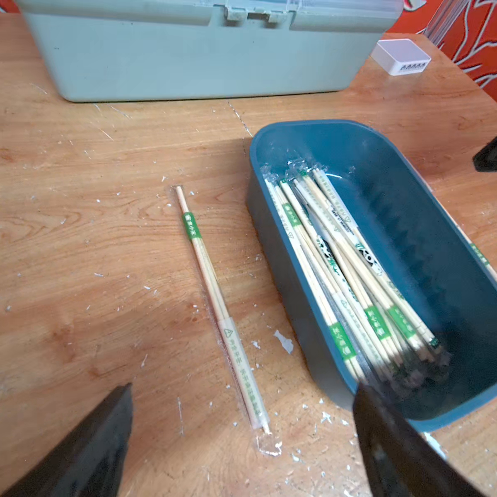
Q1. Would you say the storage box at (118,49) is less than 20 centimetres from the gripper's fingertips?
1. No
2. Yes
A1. 1.

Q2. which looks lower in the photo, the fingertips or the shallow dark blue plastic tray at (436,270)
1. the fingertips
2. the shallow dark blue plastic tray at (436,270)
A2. 1.

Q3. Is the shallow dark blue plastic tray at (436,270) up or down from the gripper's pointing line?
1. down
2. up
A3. 1.

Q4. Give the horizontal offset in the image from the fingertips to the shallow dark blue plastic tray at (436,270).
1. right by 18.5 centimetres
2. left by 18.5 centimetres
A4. 1.

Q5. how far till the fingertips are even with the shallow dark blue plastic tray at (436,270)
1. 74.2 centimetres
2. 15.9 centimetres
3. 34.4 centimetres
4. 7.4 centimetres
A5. 2.

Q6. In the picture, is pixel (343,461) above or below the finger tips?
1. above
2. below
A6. 2.

